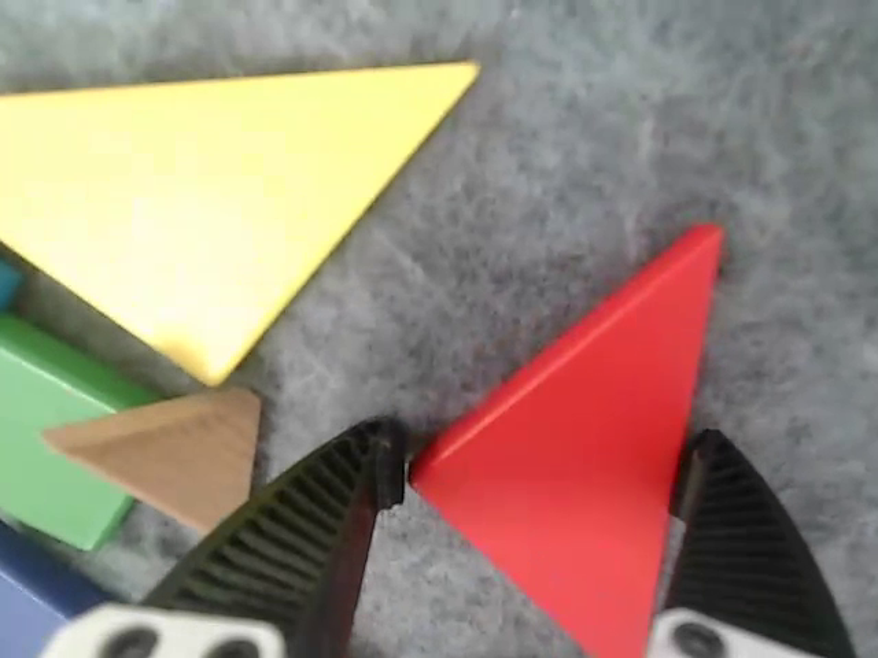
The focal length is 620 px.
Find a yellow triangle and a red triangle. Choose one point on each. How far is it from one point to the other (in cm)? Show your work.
Yellow triangle: at (207, 192), depth ~ 9.9 cm
Red triangle: at (590, 413), depth ~ 11.0 cm
Difference across the image ~ 7.3 cm
Depth difference = 11.0 - 9.9 = 1.1 cm
Straight-line distance = sqrt(difference across the image**2 + depth difference**2) = sqrt(7.3**2 + 1.1**2) = 7.4 cm
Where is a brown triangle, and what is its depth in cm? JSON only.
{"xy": [180, 444], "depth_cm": 10.4}
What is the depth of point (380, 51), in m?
0.10
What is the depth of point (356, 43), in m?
0.10
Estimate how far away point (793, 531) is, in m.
0.09
